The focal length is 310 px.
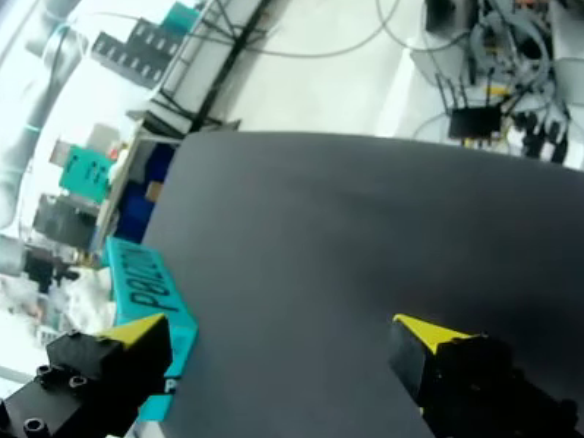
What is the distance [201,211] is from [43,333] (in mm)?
3502

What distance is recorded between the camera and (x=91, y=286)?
55.8cm

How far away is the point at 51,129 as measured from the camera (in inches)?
89.59

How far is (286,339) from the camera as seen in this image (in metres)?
0.383

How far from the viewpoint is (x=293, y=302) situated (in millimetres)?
396

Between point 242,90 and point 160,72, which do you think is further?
point 242,90

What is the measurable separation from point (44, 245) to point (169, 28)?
2545 mm

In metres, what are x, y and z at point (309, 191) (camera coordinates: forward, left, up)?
(0.441, -0.025, 0.040)

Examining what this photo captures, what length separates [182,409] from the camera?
1.672ft

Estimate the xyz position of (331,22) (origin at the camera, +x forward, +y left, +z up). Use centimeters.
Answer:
(206.6, -32.3, 153.2)

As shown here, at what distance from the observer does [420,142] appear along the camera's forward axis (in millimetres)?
325

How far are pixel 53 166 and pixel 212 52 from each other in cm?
213.2

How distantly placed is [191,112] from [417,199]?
3176mm

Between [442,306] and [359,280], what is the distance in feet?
0.337

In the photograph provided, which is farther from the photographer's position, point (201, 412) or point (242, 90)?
point (242, 90)

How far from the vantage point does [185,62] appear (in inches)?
114.03

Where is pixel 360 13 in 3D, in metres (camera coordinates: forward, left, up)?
(1.829, -0.508, 1.460)

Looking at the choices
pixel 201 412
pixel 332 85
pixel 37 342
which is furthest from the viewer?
pixel 37 342

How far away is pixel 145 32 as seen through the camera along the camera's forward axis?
2.216m

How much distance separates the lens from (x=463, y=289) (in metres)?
0.245

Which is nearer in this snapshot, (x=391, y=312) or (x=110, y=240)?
(x=391, y=312)

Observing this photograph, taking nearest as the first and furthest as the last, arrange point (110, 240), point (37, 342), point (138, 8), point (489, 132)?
point (110, 240) → point (489, 132) → point (138, 8) → point (37, 342)

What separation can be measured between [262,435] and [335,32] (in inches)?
92.47
